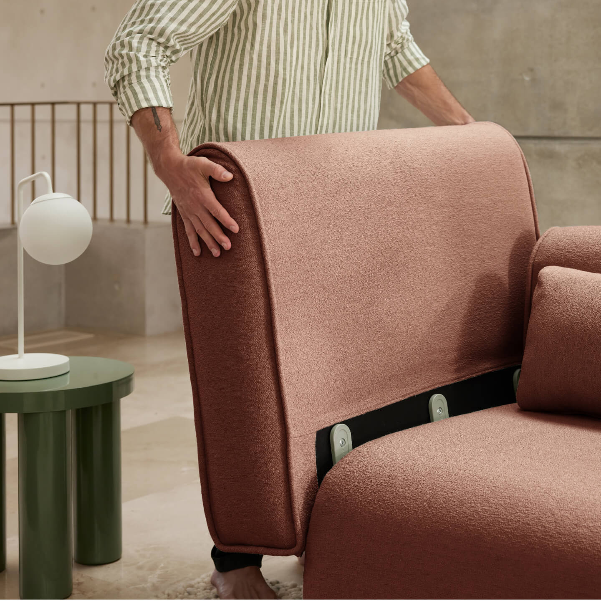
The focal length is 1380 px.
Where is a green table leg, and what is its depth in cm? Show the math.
Position in the image: (97, 485)
Edges: (97, 563), (99, 405)
Size in pixels = √((99 − 97)² + (563 − 405)²) = 158 px
Real size ≈ 35.6 cm
Distance from the camera = focal length × real size ÷ size in pixels = 1380 × 35.6 ÷ 158 = 310.9 cm
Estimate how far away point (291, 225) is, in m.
2.48
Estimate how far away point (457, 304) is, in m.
2.81
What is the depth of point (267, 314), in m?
2.42
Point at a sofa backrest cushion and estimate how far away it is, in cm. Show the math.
Position in the image: (343, 300)
Edges: (202, 489), (484, 123)
Size in pixels = √((484 − 202)² + (489 − 123)²) = 462 px
Real size ≈ 85.8 cm
Distance from the camera = focal length × real size ÷ size in pixels = 1380 × 85.8 ÷ 462 = 256.3 cm
